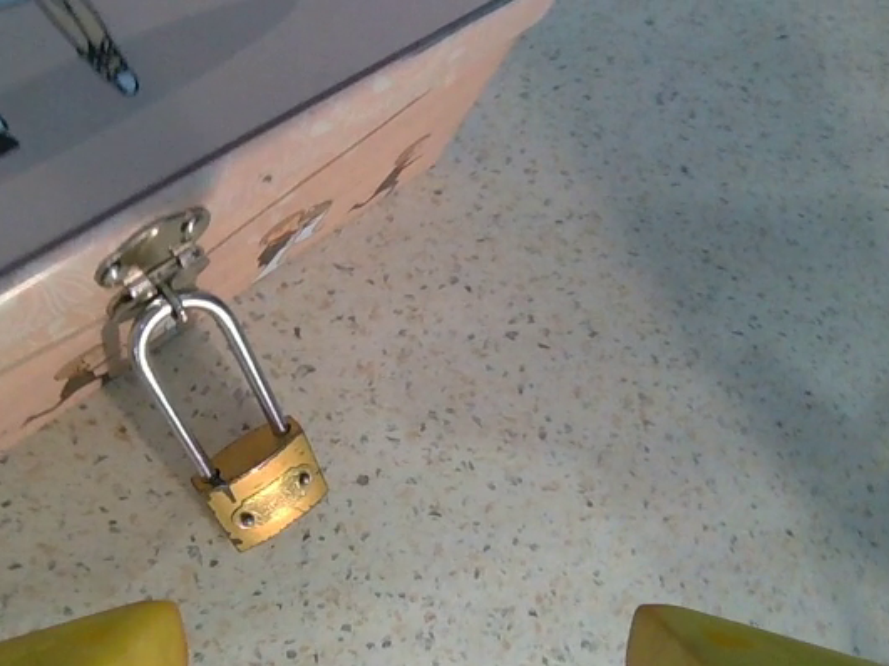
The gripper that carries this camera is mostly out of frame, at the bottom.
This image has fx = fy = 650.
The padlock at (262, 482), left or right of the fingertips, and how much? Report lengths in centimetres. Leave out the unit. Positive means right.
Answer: -3.6
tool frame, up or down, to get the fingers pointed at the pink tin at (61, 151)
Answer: up
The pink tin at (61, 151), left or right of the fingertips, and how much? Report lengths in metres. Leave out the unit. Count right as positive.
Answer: -0.055
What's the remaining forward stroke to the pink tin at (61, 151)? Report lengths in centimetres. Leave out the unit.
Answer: 4.0
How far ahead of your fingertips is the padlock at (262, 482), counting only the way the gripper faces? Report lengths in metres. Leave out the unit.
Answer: 0.067
